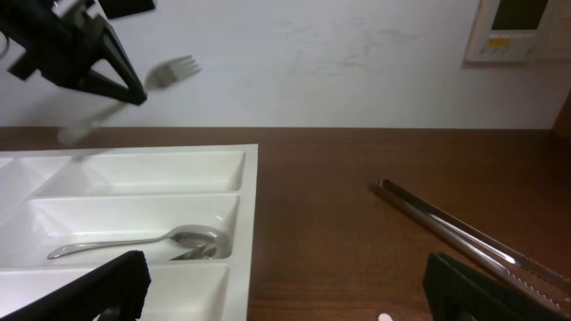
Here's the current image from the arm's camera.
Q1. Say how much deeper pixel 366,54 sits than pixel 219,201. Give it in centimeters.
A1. About 21.8 cm.

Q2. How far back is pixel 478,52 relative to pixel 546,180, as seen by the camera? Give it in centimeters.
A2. About 9.0 cm.

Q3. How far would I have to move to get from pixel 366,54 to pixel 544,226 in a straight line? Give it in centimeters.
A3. About 38.6 cm.

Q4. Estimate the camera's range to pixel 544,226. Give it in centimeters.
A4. About 35.9 cm.

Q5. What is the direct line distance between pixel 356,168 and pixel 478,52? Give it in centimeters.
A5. About 33.6 cm.

